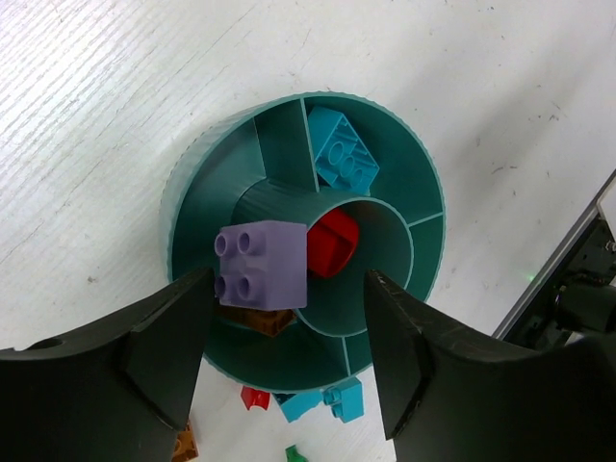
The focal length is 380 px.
The correct sideways move for the gripper to line up with the red lego at (253, 397) is to the left.
toward the red lego at (253, 397), the camera-relative depth direction for the purple brick at (262, 254): farther
Measured along the camera's axes, the move that sends the red lego at (253, 397) to where the blue brick at (345, 398) is comes to 7.0 cm to the right, 0.9 cm down and 1.6 cm forward.
Along the image's vertical axis, the blue brick at (345, 398) is displaced from the purple brick at (262, 254) in this direction: down.
